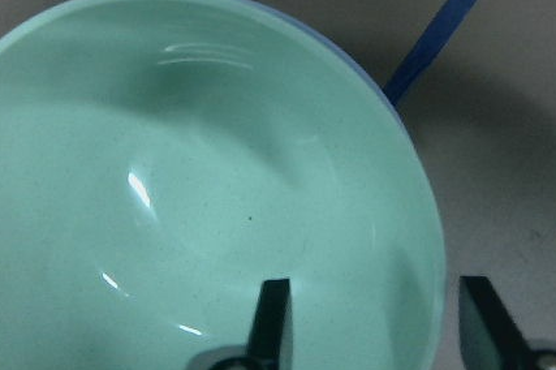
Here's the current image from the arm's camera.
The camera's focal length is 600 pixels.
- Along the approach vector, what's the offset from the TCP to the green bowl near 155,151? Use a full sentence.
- The fingertips would draw even with the green bowl near 155,151 after a forward move of 3.1 inches.
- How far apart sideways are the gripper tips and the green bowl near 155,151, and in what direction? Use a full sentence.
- Relative to the jaws, the side-to-side position of the green bowl near 155,151 is 3.2 inches to the left.
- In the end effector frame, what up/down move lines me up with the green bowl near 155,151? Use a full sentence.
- Relative to where the jaws point in the wrist view, the green bowl near 155,151 is 1.1 inches up.
